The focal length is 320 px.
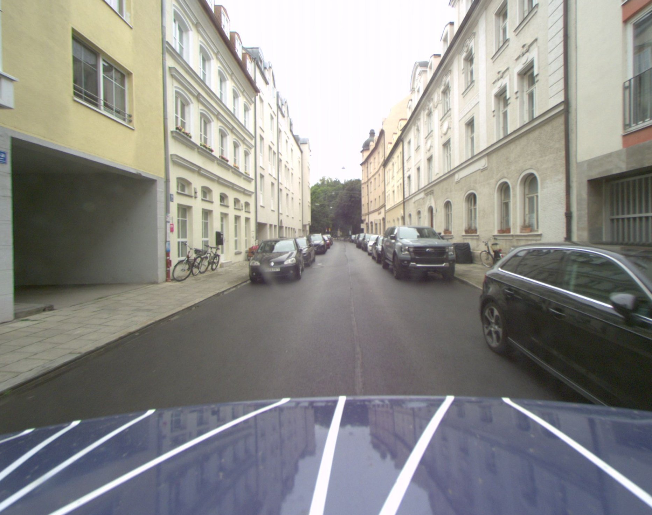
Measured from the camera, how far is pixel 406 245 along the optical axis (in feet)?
33.4

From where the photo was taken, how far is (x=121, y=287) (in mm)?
9817

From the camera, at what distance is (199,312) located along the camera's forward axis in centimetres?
768

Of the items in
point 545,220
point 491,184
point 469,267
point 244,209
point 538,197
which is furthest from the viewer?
point 244,209

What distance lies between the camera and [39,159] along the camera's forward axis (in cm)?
645

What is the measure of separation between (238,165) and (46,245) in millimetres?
9629

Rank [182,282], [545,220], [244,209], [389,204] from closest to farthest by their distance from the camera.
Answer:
[545,220], [182,282], [244,209], [389,204]

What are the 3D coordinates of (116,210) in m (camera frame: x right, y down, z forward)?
(-6.12, -1.39, 9.65)

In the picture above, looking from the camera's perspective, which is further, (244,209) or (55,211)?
(244,209)

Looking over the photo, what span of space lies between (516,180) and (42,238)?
1486 cm

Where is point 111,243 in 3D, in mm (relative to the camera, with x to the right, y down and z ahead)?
(-6278, -445, 9731)

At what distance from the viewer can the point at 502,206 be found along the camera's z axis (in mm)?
11839

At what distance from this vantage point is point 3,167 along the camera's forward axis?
5.45 m

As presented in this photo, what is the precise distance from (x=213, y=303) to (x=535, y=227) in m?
9.89

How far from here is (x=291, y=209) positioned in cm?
3421

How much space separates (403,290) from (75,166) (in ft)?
28.1

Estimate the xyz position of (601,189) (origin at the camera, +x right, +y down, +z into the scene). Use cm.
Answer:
(665, -164, 722)

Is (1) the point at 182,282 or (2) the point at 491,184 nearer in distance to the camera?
(1) the point at 182,282

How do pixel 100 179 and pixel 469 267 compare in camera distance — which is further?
pixel 469 267

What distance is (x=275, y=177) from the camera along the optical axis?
26534 millimetres

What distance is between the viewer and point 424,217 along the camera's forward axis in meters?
23.0

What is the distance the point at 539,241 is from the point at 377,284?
505 centimetres

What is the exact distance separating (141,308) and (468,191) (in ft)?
44.9
